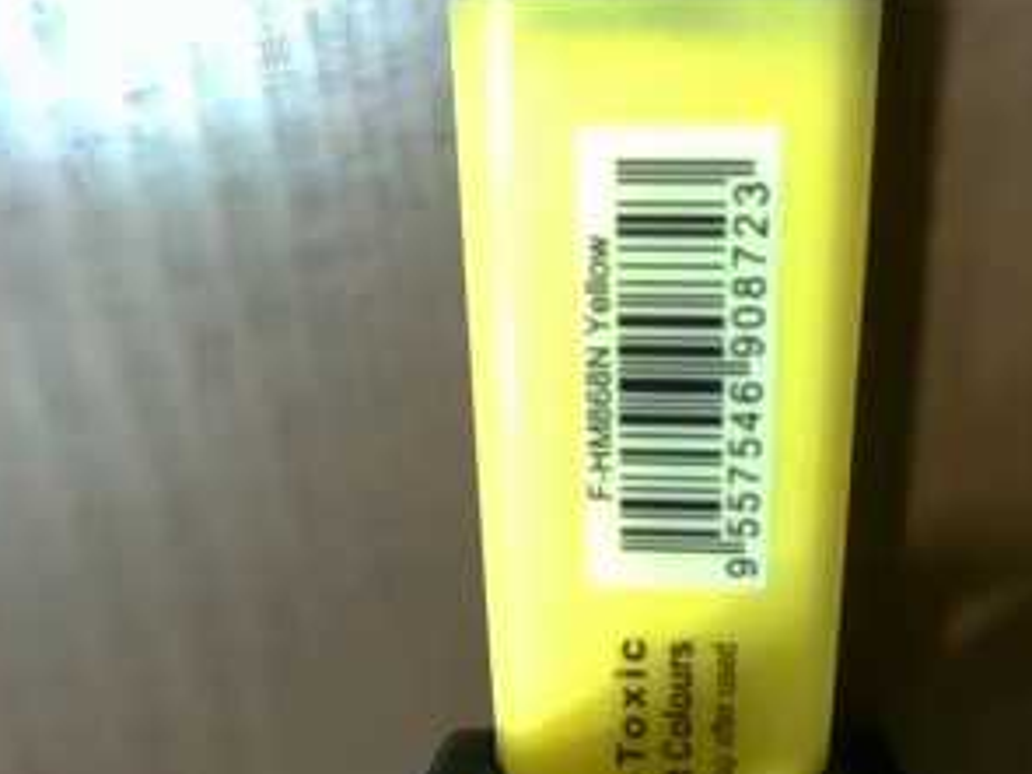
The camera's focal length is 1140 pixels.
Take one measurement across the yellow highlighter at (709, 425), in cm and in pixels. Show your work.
Physical size ~ 2.3 cm
Endpoints: (477, 425), (848, 425)
Apparent size = 848 - 477 = 371 px
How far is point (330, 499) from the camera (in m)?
0.094
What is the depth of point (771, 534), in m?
0.072
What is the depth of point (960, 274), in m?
0.080
